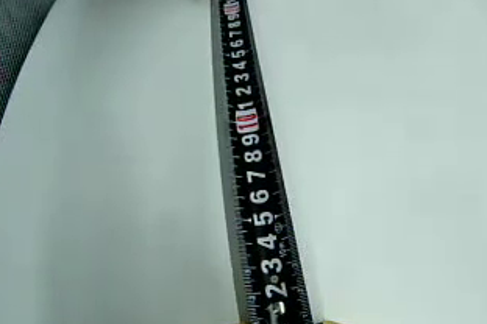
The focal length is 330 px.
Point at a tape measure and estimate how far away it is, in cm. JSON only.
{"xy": [273, 299], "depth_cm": 12.0}
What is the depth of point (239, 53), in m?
0.187
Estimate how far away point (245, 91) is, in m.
0.173
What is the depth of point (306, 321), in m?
0.115
